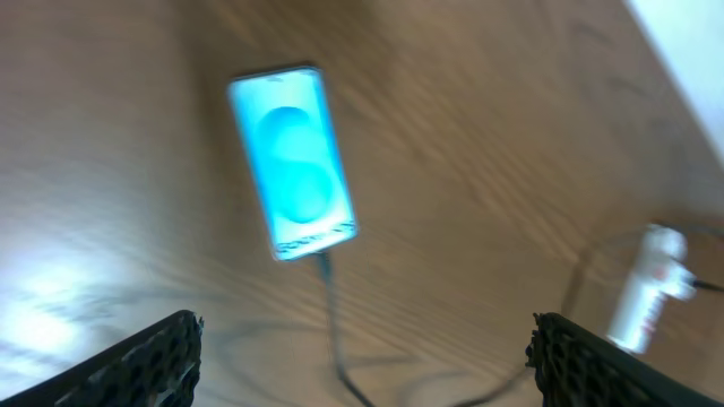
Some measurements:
Question: What is the remaining forward travel for the fingers to reach the phone seen at (277,97)? Tell me briefly.
Answer: Around 8.4 in forward.

Question: Alignment to the phone seen at (277,97), two components please: lateral and vertical. Reply in plain English.
Answer: Needs 2.6 in left and 0.9 in up to point at the phone seen at (277,97).

